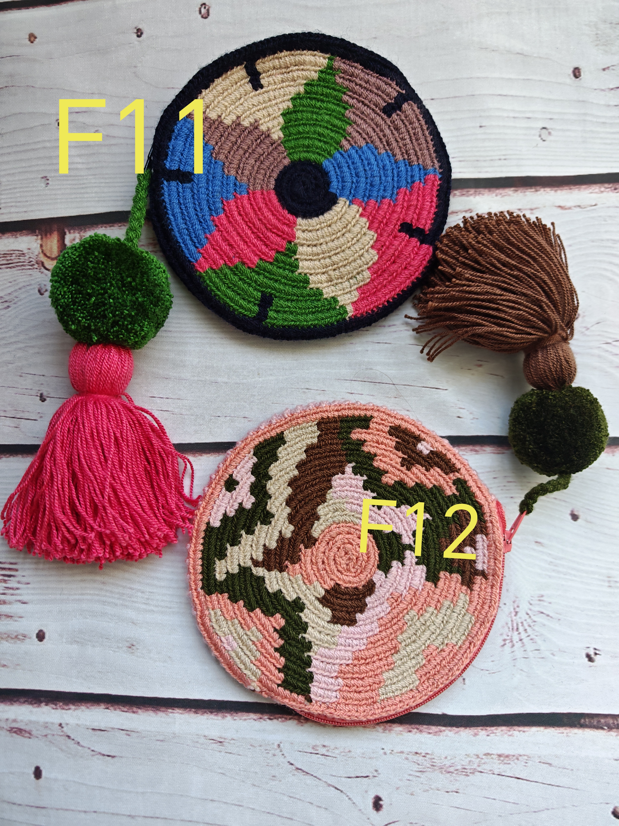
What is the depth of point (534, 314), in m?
0.202
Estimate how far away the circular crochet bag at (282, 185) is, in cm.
23.9
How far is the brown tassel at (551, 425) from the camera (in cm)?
21.9
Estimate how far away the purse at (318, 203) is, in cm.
23.9
